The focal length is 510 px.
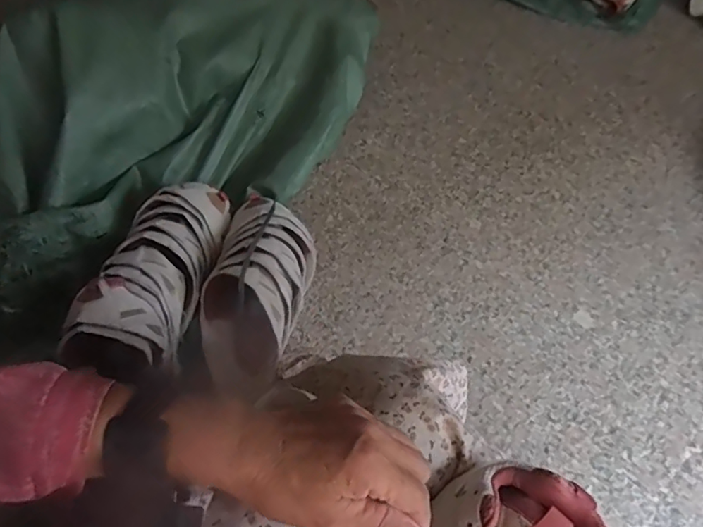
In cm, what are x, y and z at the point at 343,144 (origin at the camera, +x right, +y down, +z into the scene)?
(-1.9, -25.1, 108.2)

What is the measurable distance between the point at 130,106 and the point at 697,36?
55.29 inches

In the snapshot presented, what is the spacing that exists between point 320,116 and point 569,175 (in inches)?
21.18

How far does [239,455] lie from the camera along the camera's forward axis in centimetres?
29.0

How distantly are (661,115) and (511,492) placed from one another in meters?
1.141

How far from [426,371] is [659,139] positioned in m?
1.033

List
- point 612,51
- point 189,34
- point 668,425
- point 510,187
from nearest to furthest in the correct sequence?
point 668,425 → point 189,34 → point 510,187 → point 612,51

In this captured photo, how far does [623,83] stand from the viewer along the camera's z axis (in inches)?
49.64

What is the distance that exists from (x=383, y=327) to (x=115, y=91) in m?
0.618

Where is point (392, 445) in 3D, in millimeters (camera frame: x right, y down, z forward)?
(25, 111, 315)

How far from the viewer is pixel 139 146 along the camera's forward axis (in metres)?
0.914

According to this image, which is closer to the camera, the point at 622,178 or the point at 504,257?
the point at 504,257

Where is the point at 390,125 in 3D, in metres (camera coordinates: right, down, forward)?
(0.084, -0.305, 1.132)

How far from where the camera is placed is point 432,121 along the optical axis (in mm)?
1153

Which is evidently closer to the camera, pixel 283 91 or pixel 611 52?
pixel 283 91

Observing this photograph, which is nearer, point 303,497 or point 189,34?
point 303,497

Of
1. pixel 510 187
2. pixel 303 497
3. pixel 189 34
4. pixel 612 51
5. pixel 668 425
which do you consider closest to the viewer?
pixel 303 497

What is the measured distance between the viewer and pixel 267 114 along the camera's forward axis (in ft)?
3.245

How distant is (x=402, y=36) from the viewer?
1.305m

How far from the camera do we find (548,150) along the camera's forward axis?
1.134 meters

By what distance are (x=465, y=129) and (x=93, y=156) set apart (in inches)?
29.99

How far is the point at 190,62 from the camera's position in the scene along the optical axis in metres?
0.933

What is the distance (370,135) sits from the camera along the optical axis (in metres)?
1.108
